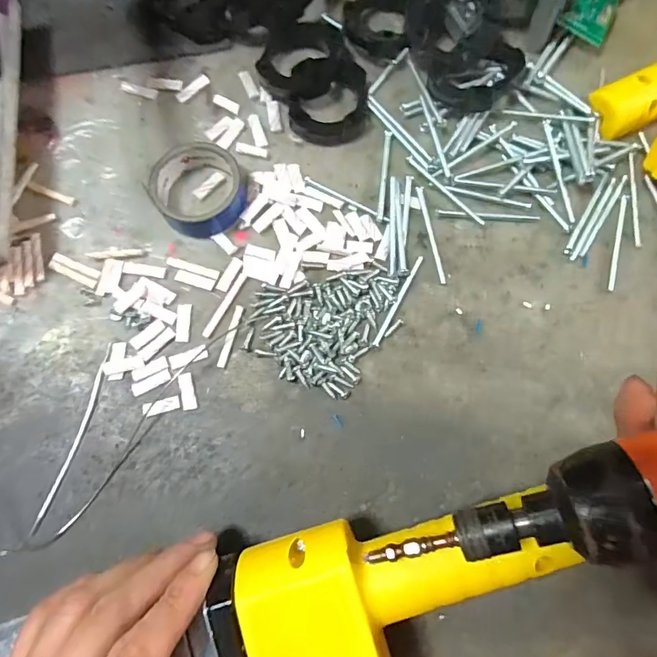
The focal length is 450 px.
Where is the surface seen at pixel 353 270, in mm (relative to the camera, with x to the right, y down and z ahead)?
(14, -34, 261)

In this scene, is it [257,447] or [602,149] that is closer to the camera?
[257,447]

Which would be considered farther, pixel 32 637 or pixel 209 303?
pixel 209 303

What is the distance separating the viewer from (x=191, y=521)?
23.0 cm

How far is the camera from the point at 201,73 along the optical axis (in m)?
0.292

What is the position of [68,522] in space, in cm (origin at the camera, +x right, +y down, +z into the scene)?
(-13.4, 10.0, 22.9)

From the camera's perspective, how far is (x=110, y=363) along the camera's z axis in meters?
0.248

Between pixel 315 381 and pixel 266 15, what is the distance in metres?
0.242

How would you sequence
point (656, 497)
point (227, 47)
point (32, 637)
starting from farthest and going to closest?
point (227, 47), point (32, 637), point (656, 497)

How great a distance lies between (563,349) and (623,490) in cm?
12.3

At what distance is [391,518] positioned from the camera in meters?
0.234

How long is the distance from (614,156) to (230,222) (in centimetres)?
24.0

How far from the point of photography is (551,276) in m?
0.265

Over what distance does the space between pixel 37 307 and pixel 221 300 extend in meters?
0.106

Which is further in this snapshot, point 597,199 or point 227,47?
point 227,47

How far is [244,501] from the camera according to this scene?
0.763 ft

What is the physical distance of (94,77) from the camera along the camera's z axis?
0.293 m

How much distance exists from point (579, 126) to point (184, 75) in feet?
0.835

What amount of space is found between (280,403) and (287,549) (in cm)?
7.6

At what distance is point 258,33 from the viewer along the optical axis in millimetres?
299

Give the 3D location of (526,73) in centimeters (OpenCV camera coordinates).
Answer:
(12.7, -16.4, 28.6)

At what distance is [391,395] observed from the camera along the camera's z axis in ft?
0.815

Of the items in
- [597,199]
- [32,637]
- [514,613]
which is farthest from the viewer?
[597,199]
